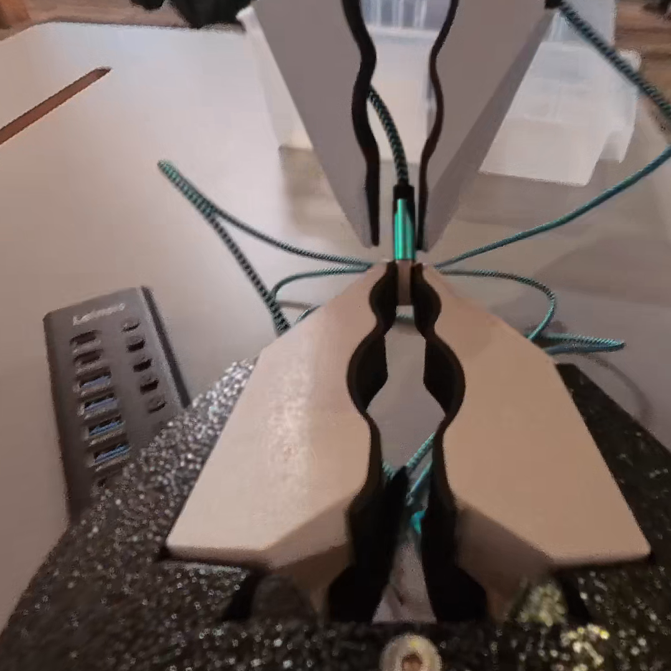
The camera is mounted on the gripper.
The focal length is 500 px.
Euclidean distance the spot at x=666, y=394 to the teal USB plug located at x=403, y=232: 7.5 inches
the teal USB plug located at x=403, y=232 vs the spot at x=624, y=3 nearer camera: the teal USB plug located at x=403, y=232
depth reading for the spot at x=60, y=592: 2.6 inches
